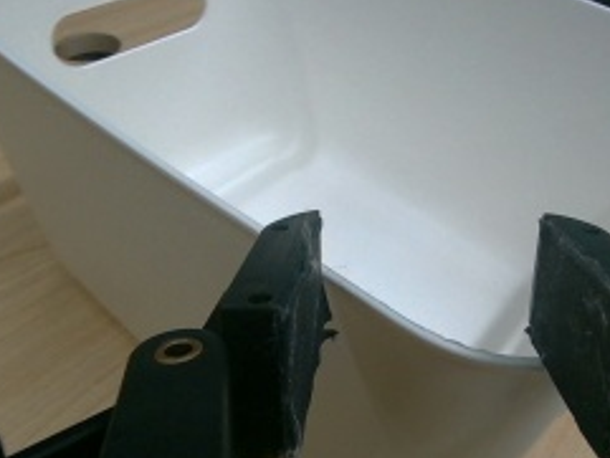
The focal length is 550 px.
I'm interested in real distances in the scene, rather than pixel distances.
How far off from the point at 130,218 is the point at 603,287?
0.151m

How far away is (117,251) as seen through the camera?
215 millimetres

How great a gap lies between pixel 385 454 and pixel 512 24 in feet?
0.681

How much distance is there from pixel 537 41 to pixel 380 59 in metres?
0.091

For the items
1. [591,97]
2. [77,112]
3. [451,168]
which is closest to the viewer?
[77,112]

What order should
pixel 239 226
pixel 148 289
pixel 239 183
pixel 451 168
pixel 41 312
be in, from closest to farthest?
pixel 239 226
pixel 148 289
pixel 41 312
pixel 451 168
pixel 239 183

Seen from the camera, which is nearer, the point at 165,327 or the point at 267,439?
the point at 267,439

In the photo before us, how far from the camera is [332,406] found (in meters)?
0.146

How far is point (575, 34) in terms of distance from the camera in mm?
234

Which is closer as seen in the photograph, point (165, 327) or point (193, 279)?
point (193, 279)

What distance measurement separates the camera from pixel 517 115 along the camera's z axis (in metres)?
0.268

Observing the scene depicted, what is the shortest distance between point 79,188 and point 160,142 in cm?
12.6

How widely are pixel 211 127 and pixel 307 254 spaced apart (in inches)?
10.41

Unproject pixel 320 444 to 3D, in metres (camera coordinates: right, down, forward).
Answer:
(0.005, 0.068, 0.172)

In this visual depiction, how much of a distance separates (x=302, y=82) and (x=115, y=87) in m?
0.107

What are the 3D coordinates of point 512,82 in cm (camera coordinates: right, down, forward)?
(10.3, -7.3, 26.4)

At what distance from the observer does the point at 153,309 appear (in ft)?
0.732

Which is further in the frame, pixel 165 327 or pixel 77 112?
pixel 165 327

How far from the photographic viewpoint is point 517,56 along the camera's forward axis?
25.7cm

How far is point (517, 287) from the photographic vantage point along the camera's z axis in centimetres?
28.0

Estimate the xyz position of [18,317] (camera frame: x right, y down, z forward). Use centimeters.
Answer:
(-13.5, 4.3, 28.2)

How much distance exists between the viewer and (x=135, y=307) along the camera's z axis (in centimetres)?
23.9

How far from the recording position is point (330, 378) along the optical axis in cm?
13.5
